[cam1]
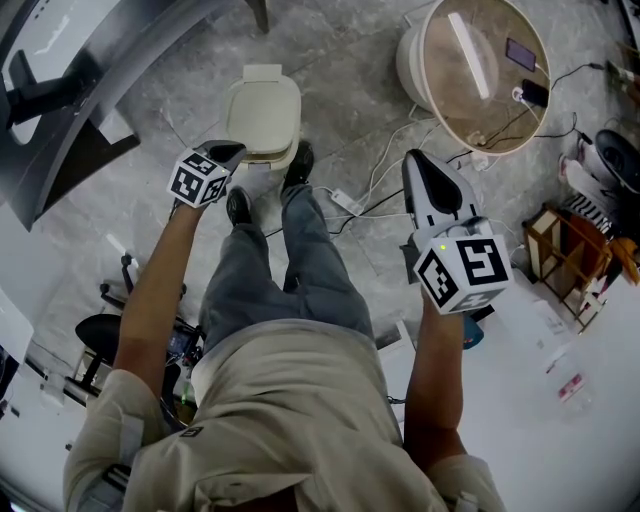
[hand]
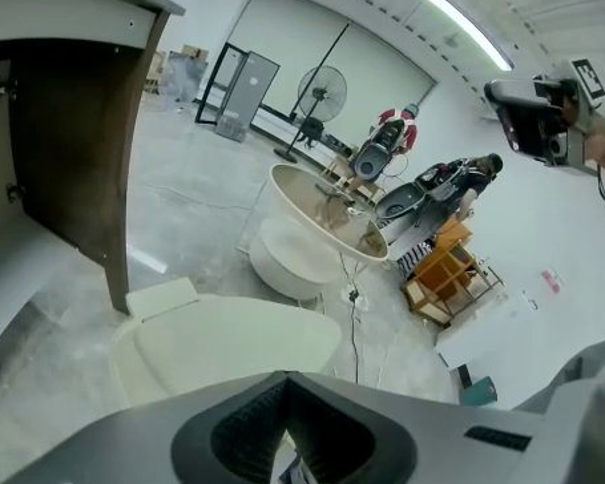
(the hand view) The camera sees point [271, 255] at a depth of 2.6 ft.
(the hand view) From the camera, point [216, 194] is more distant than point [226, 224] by 0.6 ft.
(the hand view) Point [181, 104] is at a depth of 8.7 ft.
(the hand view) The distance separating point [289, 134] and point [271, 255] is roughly 11.2 ft.
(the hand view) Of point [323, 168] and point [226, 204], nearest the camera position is point [226, 204].
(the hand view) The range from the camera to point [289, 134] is 11.7 ft.
